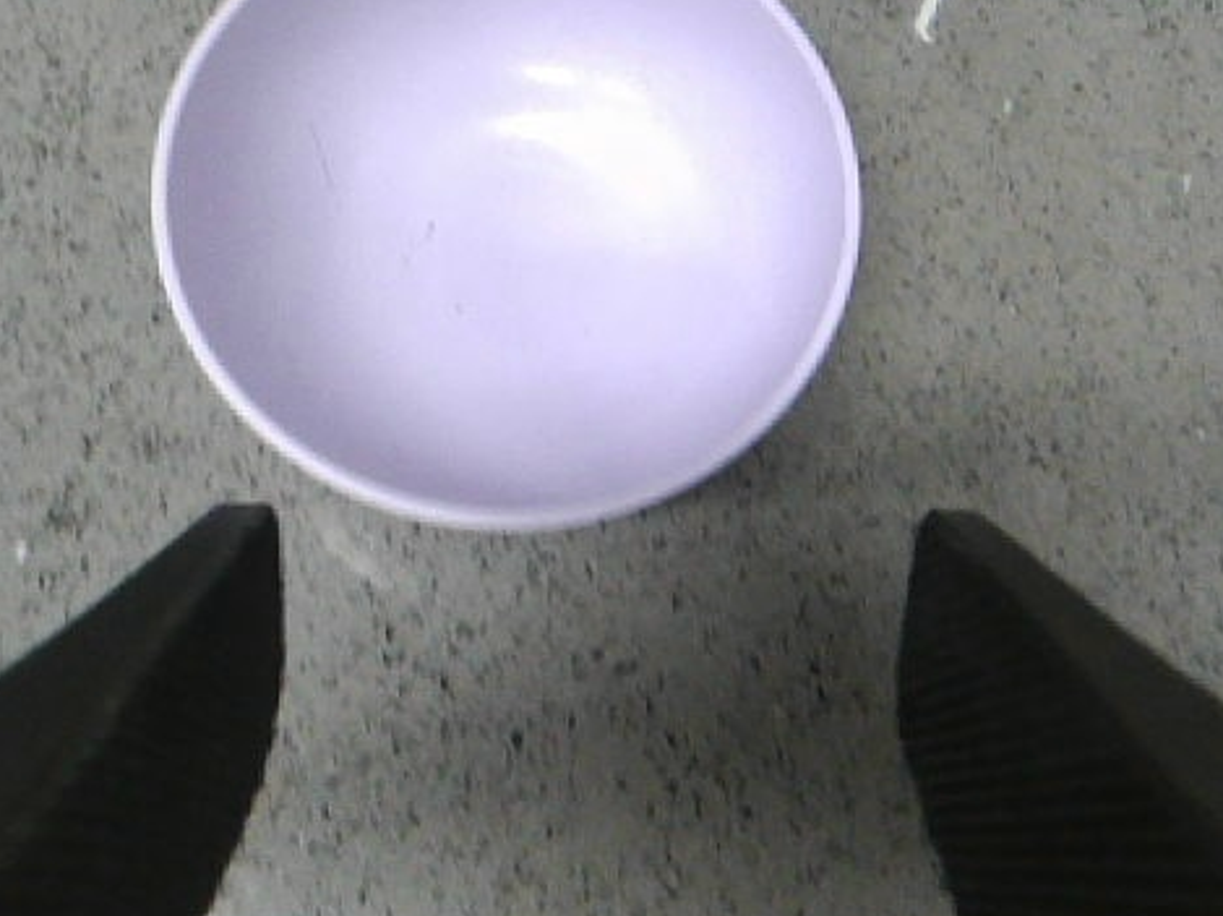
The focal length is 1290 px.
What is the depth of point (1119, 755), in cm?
7.9
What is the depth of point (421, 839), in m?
0.255
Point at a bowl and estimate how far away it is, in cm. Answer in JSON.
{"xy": [507, 189], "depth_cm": 29.5}
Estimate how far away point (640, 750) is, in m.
0.264
